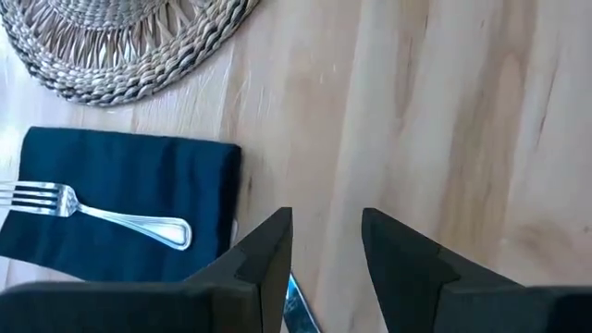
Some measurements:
> Looking down the gripper's axis, how far ahead of the tips is the silver fork at (52,197)? A rough figure will do.
About 14 cm.
> Determine the left-right offset of the silver fork at (52,197) from the fingertips. A rough figure will do.
Left by 22 cm.
